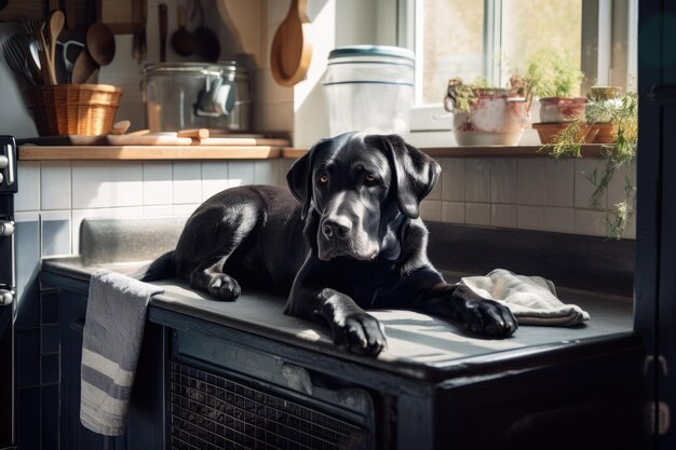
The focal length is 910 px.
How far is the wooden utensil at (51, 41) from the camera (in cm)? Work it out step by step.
Endpoints: (61, 10), (52, 82)
Physical size ≈ 20.3 cm
Size in pixels = √((61 − 52)² + (82 − 10)²) = 73 px
Distance = focal length × physical size ÷ size in pixels = 910 × 20.3 ÷ 73 = 253.1 cm
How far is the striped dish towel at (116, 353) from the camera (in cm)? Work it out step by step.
Endpoints: (129, 276), (86, 428)
Physical size ≈ 34.4 cm
Size in pixels = √((129 − 86)² + (428 − 276)²) = 158 px
Distance = focal length × physical size ÷ size in pixels = 910 × 34.4 ÷ 158 = 198.1 cm
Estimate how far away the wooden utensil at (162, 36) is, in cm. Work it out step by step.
Endpoints: (162, 3), (162, 62)
Physical size ≈ 18.1 cm
Size in pixels = 62 − 3 = 59 px
Distance = focal length × physical size ÷ size in pixels = 910 × 18.1 ÷ 59 = 279.2 cm
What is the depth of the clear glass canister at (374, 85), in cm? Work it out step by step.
Endpoints: (322, 83), (414, 83)
Physical size ≈ 25.0 cm
Size in pixels = 414 − 322 = 92 px
Distance = focal length × physical size ÷ size in pixels = 910 × 25.0 ÷ 92 = 247.3 cm
